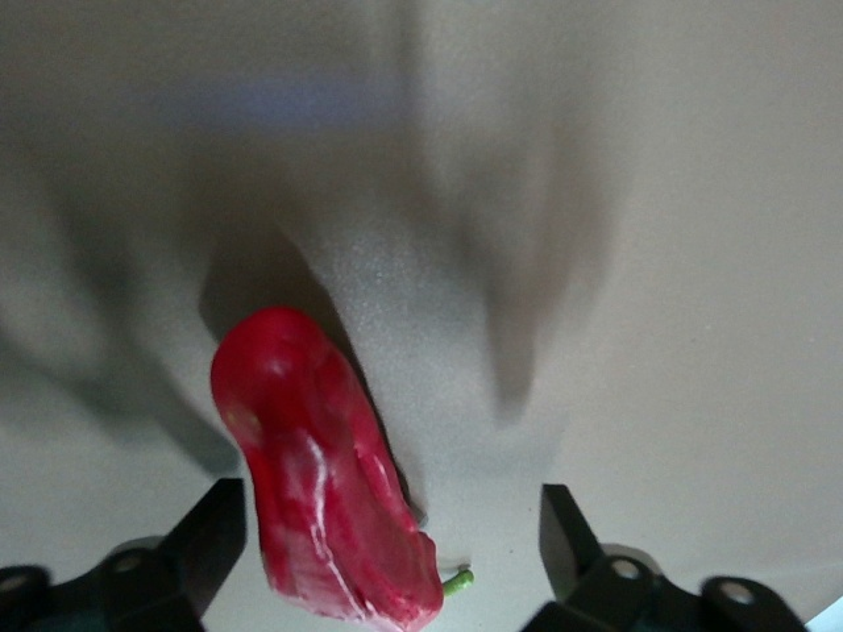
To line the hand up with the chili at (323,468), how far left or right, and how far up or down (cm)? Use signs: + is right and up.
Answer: [-1.2, 3.5]
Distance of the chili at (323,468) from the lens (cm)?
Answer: 10.9
